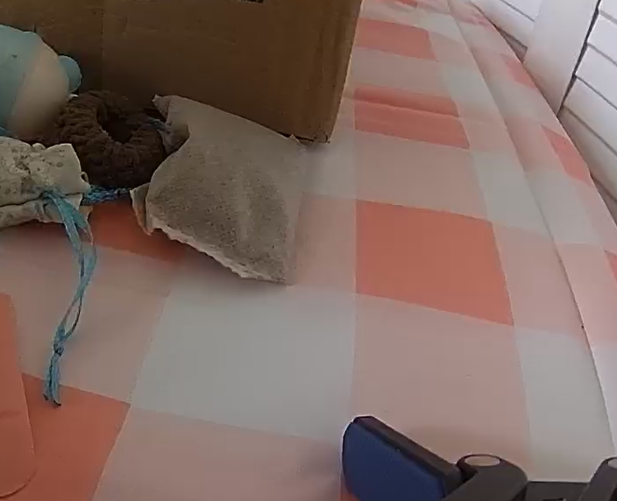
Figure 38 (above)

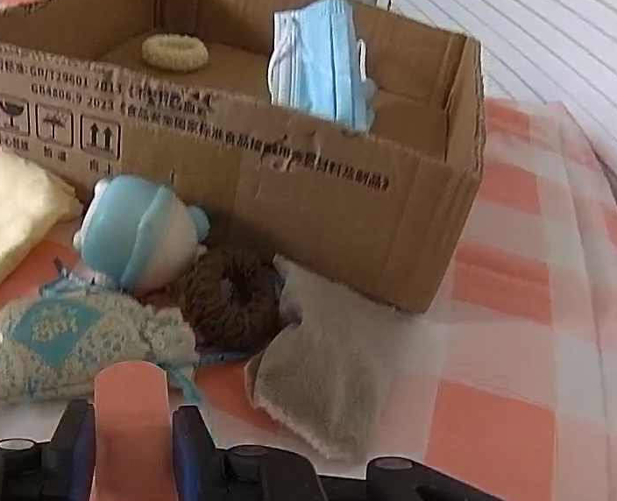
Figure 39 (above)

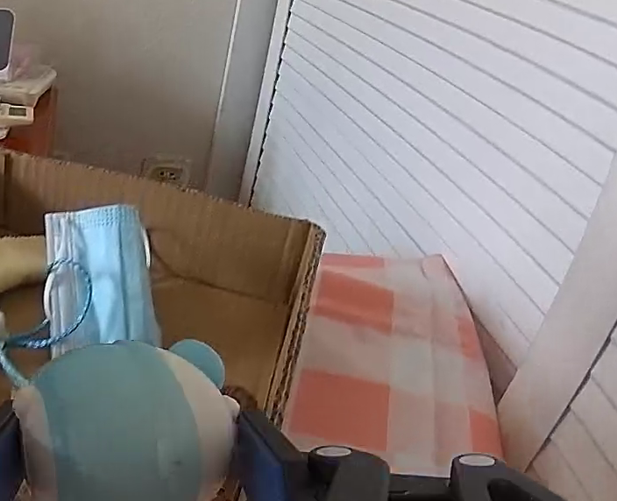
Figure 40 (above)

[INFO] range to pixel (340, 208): 77.9 centimeters
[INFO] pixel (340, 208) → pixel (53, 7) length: 54.6 centimeters
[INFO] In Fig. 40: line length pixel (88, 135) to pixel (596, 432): 92.3 centimeters
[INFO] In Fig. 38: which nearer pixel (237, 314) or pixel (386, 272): pixel (237, 314)
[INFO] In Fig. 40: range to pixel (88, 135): 103.5 centimeters
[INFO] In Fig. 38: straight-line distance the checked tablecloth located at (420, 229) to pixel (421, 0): 31.9 centimeters
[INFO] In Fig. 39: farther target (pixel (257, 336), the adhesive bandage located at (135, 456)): pixel (257, 336)
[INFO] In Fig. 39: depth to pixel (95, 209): 25.3 centimeters
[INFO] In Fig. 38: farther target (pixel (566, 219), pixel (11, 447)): pixel (566, 219)
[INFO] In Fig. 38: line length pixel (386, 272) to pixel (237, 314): 5.6 centimeters
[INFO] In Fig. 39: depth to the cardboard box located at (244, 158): 27.2 centimeters
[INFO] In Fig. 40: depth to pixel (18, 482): 10.6 centimeters
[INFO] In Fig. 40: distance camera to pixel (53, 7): 90.4 centimeters
